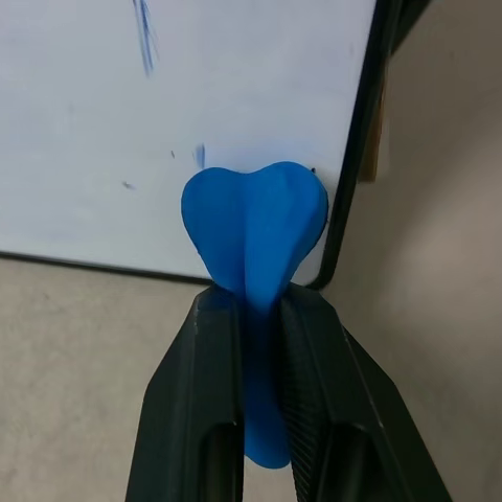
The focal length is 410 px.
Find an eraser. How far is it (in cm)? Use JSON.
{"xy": [254, 219], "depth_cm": 9.2}
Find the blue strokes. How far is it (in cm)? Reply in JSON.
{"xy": [144, 37], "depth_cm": 9.2}
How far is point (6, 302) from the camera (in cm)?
15.4
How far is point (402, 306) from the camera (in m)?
0.136
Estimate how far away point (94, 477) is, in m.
0.129
